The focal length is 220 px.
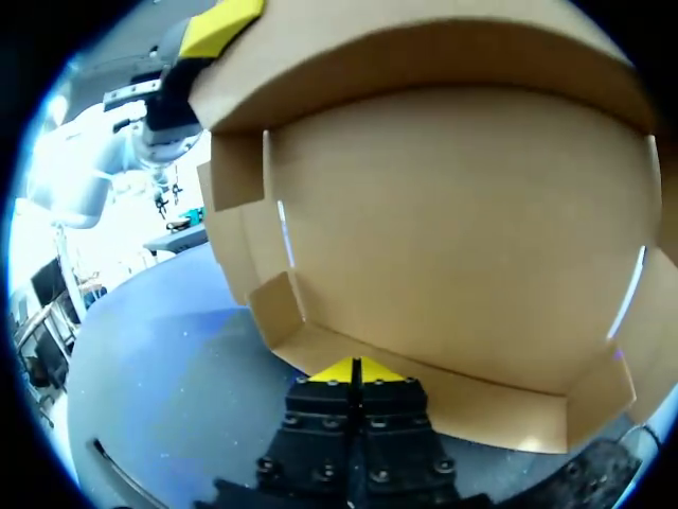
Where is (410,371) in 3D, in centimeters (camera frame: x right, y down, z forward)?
(3.1, 5.6, 11.3)

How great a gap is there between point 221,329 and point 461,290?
183mm

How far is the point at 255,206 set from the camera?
151 millimetres

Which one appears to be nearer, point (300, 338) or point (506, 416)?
point (506, 416)

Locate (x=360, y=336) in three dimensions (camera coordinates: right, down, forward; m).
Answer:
(0.004, 0.041, 0.137)

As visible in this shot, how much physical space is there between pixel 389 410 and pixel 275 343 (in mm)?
100

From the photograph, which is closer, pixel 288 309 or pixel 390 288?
pixel 390 288

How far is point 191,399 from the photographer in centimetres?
9.2

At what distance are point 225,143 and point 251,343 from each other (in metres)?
0.137

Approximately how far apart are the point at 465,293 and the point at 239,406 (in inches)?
5.06

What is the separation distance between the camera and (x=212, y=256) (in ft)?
1.343

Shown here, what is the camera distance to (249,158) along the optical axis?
0.366 ft

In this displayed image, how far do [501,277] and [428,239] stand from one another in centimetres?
3.5

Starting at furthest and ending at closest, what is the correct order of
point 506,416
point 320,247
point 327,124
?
point 320,247 > point 327,124 > point 506,416

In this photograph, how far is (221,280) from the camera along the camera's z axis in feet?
0.887

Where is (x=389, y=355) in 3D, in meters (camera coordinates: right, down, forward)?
(0.021, 0.050, 0.126)

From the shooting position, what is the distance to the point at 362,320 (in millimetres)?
130

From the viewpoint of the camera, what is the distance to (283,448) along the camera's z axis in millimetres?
48

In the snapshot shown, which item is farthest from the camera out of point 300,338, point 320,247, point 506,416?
point 300,338

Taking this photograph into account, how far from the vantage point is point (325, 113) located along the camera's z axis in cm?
9.4

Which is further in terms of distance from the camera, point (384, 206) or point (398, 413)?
point (384, 206)

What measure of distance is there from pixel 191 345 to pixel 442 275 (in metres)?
0.191

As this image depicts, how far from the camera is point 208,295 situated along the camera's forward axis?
0.750 ft
